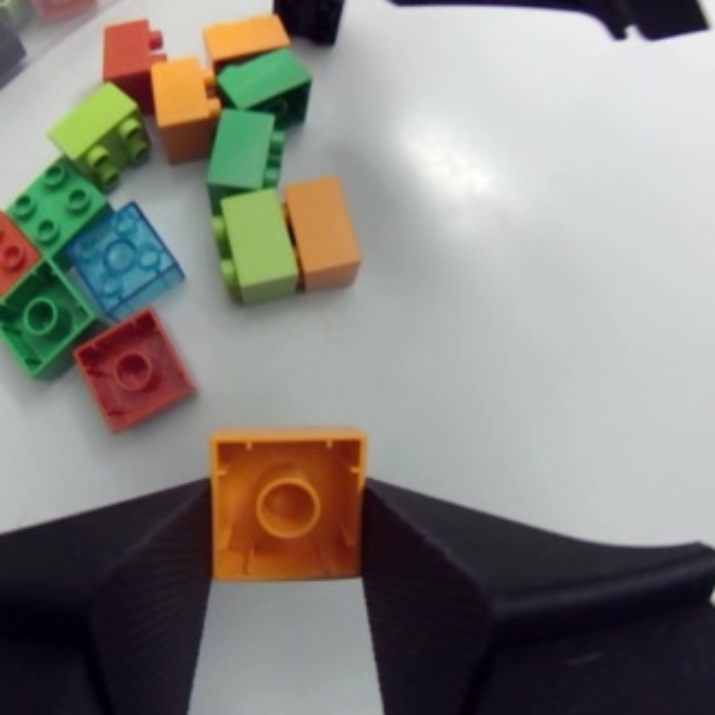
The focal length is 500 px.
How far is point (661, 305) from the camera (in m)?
0.20
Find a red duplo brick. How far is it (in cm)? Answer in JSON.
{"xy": [128, 362], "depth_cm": 16.2}
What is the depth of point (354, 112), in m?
0.20
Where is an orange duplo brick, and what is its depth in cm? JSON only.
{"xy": [286, 472], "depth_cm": 9.5}
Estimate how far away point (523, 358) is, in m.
0.19
